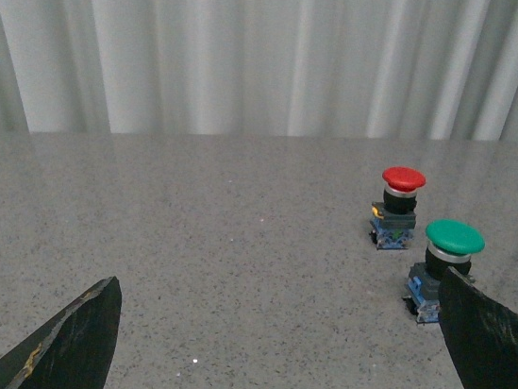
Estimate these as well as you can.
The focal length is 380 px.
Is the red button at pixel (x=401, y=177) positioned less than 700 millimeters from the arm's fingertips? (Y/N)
Y
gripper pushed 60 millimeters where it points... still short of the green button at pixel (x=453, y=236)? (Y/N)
Y
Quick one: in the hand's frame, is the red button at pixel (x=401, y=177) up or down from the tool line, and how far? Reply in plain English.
The up/down offset of the red button at pixel (x=401, y=177) from the tool axis, in the tool frame, is 79 millimeters down.
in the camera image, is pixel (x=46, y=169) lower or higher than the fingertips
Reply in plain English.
Pixel (x=46, y=169) is higher in the camera image.
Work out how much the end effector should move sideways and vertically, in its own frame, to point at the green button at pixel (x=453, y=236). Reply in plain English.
The sideways and vertical offset from the gripper's axis to the green button at pixel (x=453, y=236) is 145 millimeters to the right and 82 millimeters down.
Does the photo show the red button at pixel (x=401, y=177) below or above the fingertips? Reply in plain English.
In the photo, the red button at pixel (x=401, y=177) is above the fingertips.
